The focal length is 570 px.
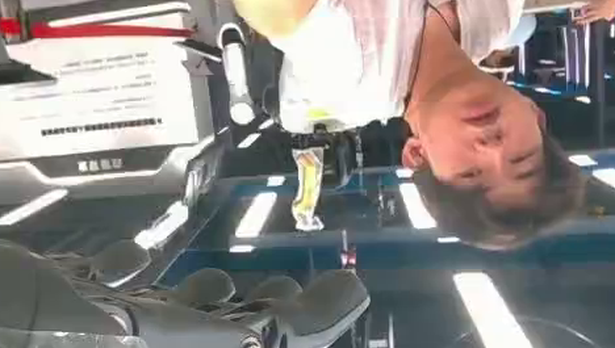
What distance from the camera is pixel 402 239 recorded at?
4651 millimetres

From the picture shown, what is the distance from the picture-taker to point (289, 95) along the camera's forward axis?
2.046 m

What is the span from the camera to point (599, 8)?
2138 millimetres

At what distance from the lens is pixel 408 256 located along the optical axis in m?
4.717

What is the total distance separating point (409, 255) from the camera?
15.466ft

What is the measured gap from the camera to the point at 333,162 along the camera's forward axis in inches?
87.52

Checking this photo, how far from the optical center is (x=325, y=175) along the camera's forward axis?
2.242 m
